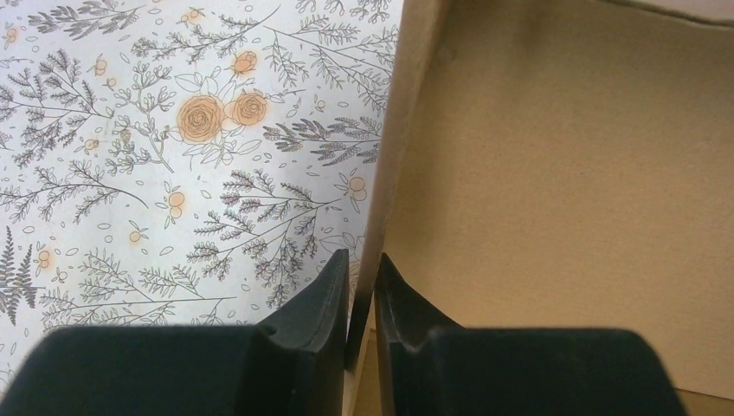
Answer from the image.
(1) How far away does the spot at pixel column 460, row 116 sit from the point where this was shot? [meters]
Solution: 0.163 m.
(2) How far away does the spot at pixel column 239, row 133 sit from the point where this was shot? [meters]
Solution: 0.282 m.
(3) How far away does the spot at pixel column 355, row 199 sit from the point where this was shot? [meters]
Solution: 0.262 m.
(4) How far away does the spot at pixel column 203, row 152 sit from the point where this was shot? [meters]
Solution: 0.284 m.
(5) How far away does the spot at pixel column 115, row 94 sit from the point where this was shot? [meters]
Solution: 0.303 m.
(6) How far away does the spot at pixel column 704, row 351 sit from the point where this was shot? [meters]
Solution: 0.209 m.
